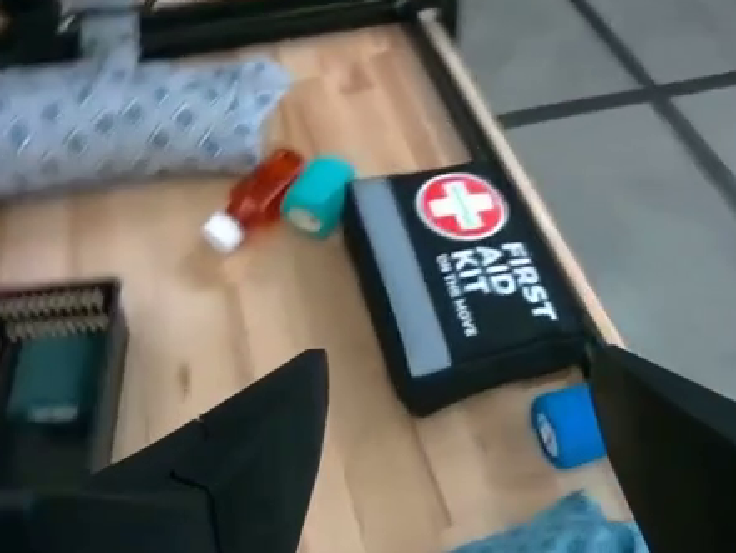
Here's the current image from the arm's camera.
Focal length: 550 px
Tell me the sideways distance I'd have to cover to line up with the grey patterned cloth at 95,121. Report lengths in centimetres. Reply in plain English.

The left-right offset of the grey patterned cloth at 95,121 with respect to the end effector is 26.6 cm to the left.

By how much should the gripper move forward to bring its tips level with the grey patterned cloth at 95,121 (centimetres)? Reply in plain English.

In the gripper's forward direction, the gap from the tips to the grey patterned cloth at 95,121 measures 34.3 cm.

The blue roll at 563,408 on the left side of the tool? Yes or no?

No.

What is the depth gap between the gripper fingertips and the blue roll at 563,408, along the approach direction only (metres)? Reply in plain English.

Projected onto the approach axis, the distance from the fingertips to the blue roll at 563,408 comes to 0.196 m.

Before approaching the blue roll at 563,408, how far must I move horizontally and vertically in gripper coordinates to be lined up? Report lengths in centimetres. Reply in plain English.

In the gripper's frame, pointing the fingers straight at the blue roll at 563,408 calls for a shift of 7.7 cm to the right and 13.5 cm down.

